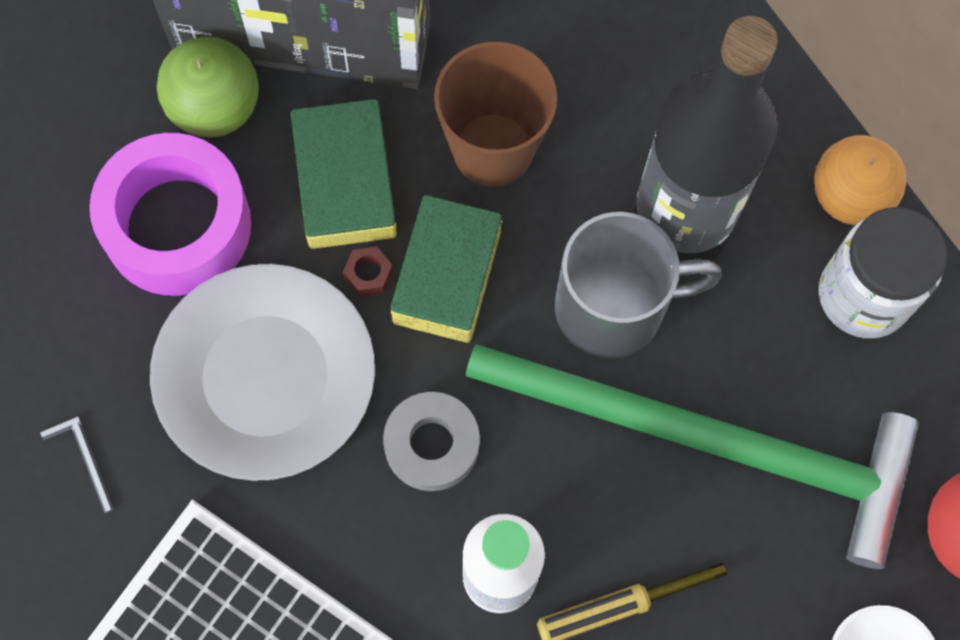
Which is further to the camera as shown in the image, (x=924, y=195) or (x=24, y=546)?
(x=924, y=195)

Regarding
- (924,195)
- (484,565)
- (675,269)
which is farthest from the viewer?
(924,195)

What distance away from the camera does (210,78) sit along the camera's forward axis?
3.702ft

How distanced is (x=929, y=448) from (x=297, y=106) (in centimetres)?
54.8

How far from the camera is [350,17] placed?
1.106 m

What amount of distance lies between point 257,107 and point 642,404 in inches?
15.06

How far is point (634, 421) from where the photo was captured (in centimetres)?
110.4

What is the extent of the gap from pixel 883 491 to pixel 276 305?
0.463 m

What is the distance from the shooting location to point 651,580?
1.091 meters

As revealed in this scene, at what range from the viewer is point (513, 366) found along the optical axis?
3.643ft

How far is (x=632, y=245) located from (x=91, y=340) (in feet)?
1.343

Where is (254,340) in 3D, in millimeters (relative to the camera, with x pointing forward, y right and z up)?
(1136, -168, -15)

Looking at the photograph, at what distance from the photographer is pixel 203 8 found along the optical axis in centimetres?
112.9

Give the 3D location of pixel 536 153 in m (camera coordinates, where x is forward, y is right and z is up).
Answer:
(1.188, 0.044, 0.130)

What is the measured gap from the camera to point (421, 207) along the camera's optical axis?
1.135 metres

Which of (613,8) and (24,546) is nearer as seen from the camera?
(24,546)

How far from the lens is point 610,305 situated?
1.148 metres

